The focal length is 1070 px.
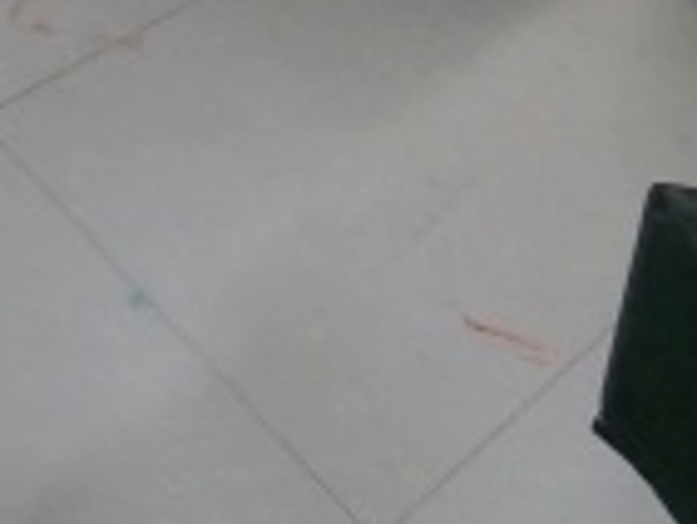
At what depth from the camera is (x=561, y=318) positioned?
0.181 meters

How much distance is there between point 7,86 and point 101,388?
59mm

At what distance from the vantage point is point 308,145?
0.615ft

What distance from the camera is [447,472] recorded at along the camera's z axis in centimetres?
16.0

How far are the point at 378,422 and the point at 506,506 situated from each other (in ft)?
0.070

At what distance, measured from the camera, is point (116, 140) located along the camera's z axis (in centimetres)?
17.7

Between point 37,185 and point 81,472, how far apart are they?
0.050 metres

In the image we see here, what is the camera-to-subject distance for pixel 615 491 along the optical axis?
166mm

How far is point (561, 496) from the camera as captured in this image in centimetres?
16.3

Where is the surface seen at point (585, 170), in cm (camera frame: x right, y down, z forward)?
(4.0, -1.6, 20.1)

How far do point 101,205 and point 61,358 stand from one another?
1.14 inches

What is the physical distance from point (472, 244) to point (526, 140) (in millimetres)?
27

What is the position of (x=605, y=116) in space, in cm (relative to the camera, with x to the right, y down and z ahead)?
(4.5, -2.6, 21.0)

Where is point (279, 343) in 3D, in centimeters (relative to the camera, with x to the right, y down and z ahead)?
(-1.1, 1.2, 16.4)

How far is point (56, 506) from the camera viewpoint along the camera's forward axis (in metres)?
0.139

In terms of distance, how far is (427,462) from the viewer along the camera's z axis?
0.160m

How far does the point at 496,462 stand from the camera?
0.163 m

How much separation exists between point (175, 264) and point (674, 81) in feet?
0.350
